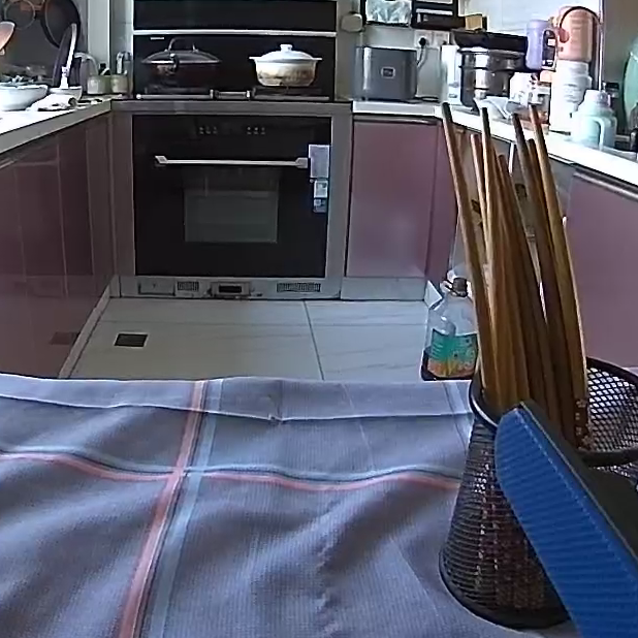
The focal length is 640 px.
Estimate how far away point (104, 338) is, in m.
2.168
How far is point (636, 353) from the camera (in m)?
1.016
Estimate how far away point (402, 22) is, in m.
2.697
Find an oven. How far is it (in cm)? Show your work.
Location: (236, 191)
Edge pixels: (131, 197), (347, 200)
Size in pixels = sqrt((347 - 131)^2 + (200 - 197)^2) = 216 px
Actual size: about 82.9 cm
Distance from the camera = focal length * actual size / size in pixels = 640 * 82.9 / 216 = 245.6 cm
